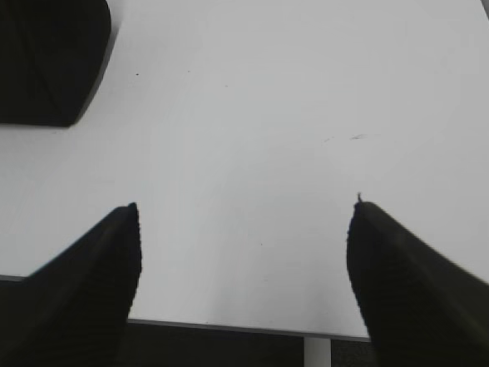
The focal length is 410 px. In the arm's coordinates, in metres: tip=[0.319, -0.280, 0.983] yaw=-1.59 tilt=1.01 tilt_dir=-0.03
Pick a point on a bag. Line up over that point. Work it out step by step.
Bag: at (39, 46)
Going straight down, the gripper lands at: (240, 349)
Error right in the picture: about -0.163 m
Error up in the picture: about 0.219 m
Picture right, in the arm's axes = (cos(yaw), sin(yaw)) = (cos(-1.59), sin(-1.59)) = (-0.019, -1.000)
Picture up, in the arm's axes = (-sin(yaw), cos(yaw)) = (1.000, -0.019)
Move = error right * picture right + error up * picture up = -0.163 * (-0.019, -1.000) + 0.219 * (1.000, -0.019) = (0.222, 0.159) m
New position = tip + move = (0.319, -0.280) + (0.222, 0.159) = (0.541, -0.121) m
Length of the move = sqrt(0.222^2 + 0.159^2) = 0.273 m
Already lined up (within 0.02 m)? 0.273 >= 0.02, so no
